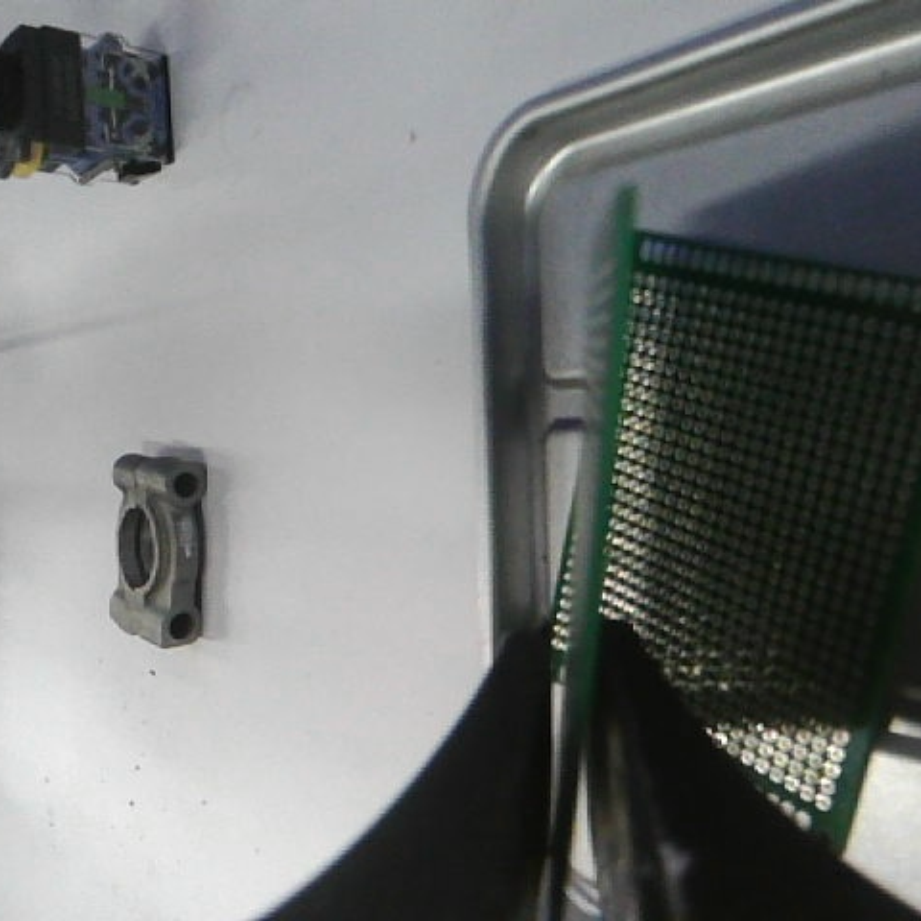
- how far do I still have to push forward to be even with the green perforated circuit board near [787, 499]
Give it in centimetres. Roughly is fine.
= 3
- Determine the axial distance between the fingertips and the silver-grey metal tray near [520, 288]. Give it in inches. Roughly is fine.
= 3
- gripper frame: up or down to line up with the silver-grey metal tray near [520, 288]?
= up
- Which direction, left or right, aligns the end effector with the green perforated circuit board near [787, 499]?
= right
